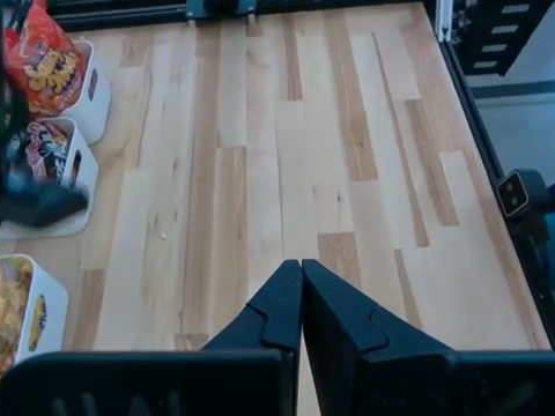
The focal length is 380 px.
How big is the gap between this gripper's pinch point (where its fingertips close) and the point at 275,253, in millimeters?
352

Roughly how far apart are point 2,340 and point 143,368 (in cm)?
40.7

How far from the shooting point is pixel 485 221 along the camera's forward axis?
47.1 centimetres

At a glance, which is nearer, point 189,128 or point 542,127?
point 189,128

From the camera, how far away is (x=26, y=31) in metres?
0.46

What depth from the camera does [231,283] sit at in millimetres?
443

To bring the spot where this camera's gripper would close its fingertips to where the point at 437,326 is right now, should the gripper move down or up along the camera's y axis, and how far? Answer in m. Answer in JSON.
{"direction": "down", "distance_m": 0.109}

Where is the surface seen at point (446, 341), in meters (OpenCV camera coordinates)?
(0.181, 0.143, 0.404)

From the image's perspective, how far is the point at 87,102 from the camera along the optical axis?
0.51m

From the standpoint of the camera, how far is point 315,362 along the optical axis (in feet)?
0.28

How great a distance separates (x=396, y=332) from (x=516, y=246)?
467 mm

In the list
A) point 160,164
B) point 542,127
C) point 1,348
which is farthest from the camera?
point 542,127

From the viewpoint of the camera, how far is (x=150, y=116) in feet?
1.89

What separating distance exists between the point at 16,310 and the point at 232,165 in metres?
0.30

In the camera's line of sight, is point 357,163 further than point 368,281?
Yes

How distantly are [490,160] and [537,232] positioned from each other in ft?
0.40

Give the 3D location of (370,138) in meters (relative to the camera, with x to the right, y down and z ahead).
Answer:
(0.132, -0.099, 0.539)

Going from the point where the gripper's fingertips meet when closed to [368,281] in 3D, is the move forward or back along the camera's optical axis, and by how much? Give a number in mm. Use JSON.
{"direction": "forward", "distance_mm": 329}

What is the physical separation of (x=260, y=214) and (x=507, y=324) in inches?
12.00

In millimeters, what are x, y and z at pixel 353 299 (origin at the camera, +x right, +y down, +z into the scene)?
(16, 19, 78)

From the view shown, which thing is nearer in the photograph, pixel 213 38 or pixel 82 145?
pixel 82 145

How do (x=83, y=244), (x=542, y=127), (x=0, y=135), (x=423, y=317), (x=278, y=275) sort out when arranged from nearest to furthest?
(x=278, y=275) < (x=0, y=135) < (x=423, y=317) < (x=83, y=244) < (x=542, y=127)

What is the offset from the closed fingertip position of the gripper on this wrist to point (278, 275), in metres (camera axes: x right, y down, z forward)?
(-0.006, -0.003, -0.017)

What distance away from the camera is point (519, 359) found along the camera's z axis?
0.04 m

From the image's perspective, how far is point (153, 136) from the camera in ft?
1.82

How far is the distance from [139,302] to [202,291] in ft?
0.25

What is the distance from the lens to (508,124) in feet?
5.15
